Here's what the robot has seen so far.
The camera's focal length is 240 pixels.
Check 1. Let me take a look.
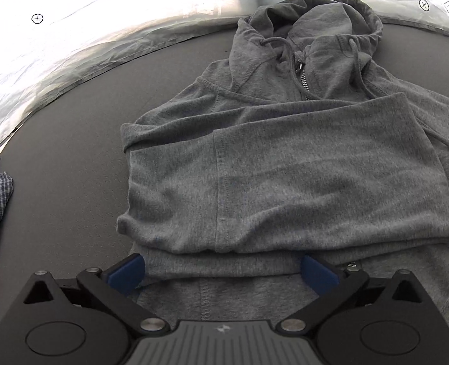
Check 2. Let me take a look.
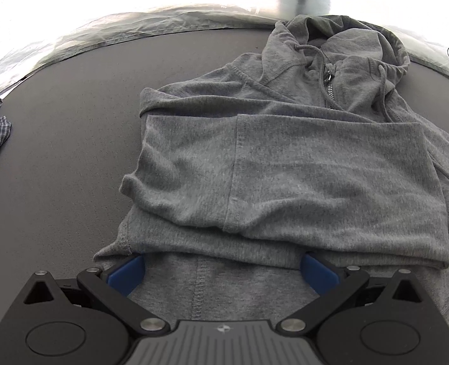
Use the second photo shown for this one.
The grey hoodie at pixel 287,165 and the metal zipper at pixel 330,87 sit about 11.3 centimeters from each other.
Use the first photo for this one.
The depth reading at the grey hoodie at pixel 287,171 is 16.8 centimeters.
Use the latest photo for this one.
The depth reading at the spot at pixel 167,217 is 14.6 centimeters.
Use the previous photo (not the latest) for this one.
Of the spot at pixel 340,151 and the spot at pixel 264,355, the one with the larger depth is the spot at pixel 340,151.
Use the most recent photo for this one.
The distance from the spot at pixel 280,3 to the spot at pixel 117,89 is 30.3 centimeters.
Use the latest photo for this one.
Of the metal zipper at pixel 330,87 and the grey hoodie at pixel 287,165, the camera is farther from the metal zipper.
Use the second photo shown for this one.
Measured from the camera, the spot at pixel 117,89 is 28.3 centimeters away.
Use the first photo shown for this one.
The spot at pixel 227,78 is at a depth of 23.0 centimeters.
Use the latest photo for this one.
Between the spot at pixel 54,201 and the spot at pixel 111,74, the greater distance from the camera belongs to the spot at pixel 111,74.
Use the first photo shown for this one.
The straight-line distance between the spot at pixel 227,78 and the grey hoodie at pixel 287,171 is 12.5 centimeters.
